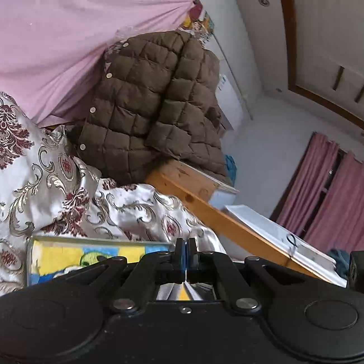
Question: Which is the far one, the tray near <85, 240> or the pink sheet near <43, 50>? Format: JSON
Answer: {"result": "pink sheet"}

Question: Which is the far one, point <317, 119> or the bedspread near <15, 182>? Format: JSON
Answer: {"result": "point <317, 119>"}

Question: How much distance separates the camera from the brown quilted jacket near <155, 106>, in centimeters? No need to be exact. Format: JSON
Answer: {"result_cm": 69}

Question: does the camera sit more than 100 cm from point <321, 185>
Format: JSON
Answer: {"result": true}

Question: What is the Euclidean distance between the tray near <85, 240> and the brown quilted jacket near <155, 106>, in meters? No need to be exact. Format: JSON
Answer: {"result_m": 0.49}

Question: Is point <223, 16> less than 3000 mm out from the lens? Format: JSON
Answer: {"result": true}

